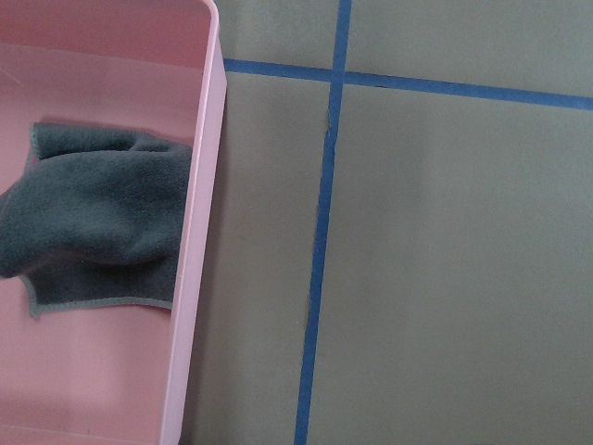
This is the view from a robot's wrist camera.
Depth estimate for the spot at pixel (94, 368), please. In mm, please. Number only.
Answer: 345
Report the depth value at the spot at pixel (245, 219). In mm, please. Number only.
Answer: 349
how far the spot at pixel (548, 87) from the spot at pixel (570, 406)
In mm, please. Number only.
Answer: 265
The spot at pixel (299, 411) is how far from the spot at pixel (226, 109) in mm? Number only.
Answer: 252
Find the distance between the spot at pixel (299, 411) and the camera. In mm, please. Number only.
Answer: 349
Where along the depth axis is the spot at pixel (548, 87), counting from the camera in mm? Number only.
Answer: 354
